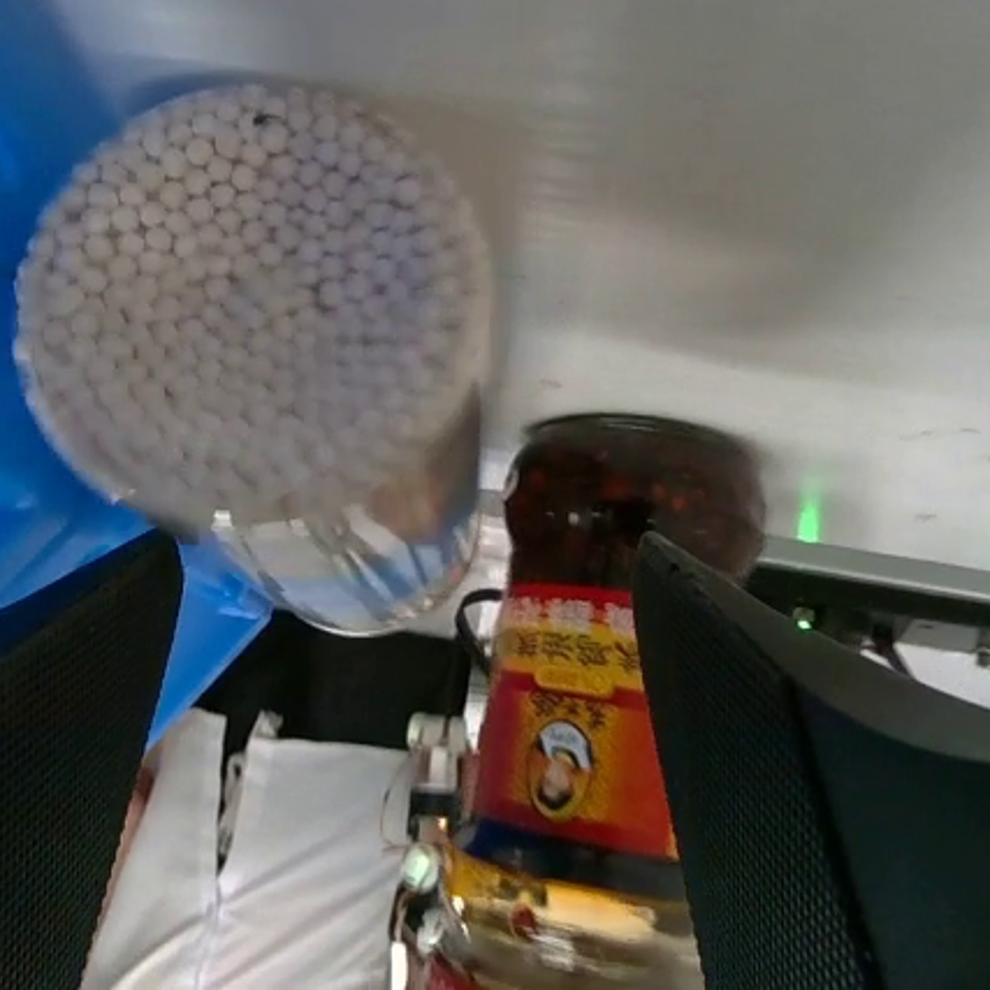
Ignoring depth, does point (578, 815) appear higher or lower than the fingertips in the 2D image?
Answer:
lower
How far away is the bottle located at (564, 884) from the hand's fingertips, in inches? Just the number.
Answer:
3.4
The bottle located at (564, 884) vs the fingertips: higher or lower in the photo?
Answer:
lower
